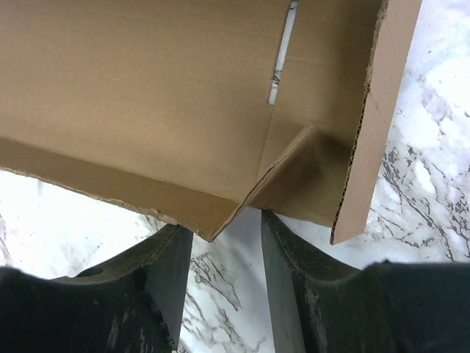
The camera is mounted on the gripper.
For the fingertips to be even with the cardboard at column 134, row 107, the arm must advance 7.3 centimetres.
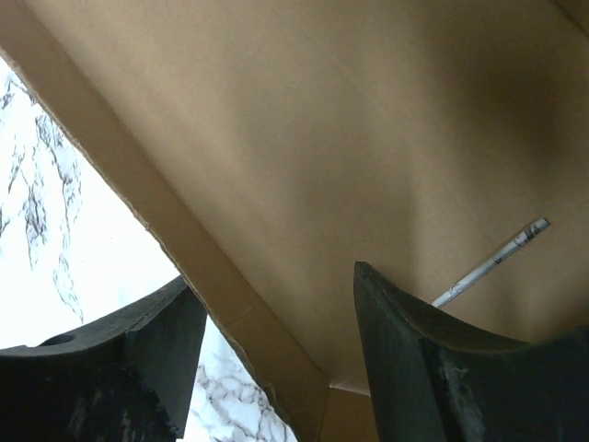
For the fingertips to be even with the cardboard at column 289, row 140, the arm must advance 4.8 centimetres.
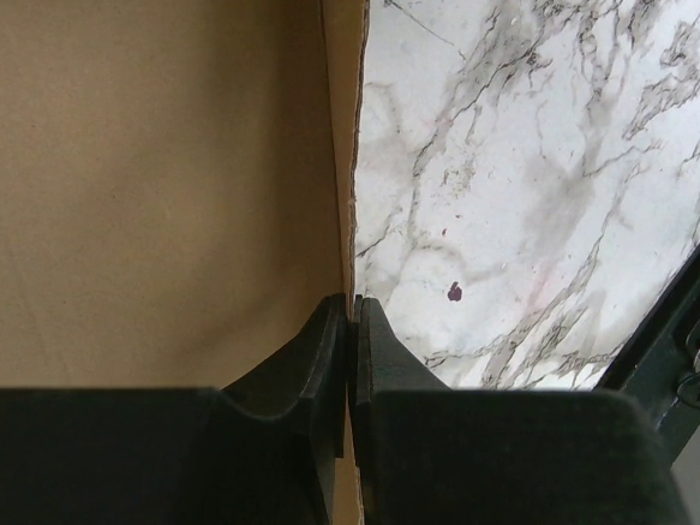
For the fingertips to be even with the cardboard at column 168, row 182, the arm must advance 2.5 centimetres.
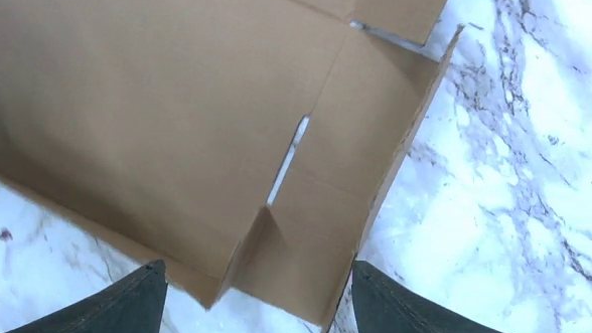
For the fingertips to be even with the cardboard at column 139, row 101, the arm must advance 14.3 centimetres.
